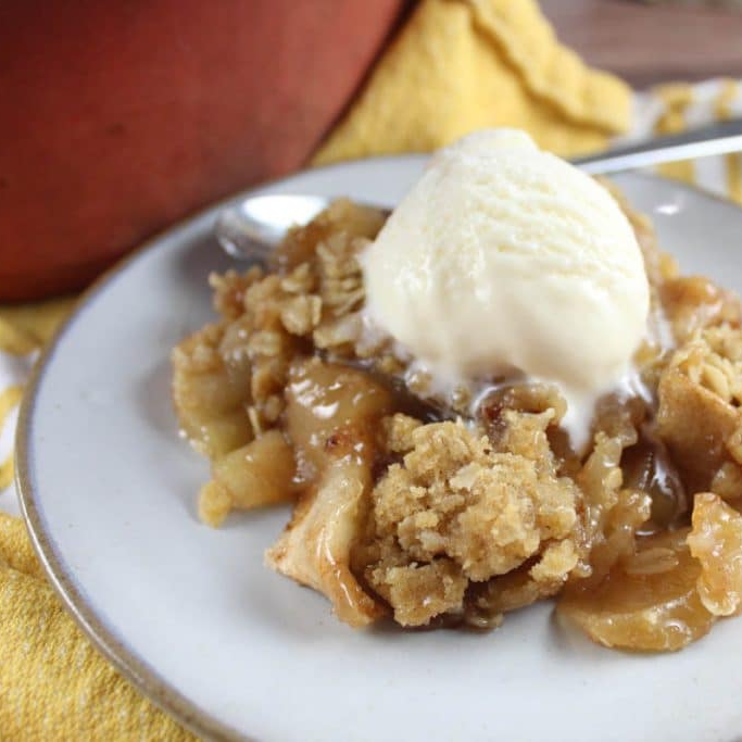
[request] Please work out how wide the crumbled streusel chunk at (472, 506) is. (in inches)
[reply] 1.5 inches
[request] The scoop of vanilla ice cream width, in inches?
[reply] 2.3 inches
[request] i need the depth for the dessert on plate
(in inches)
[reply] 13.0 inches
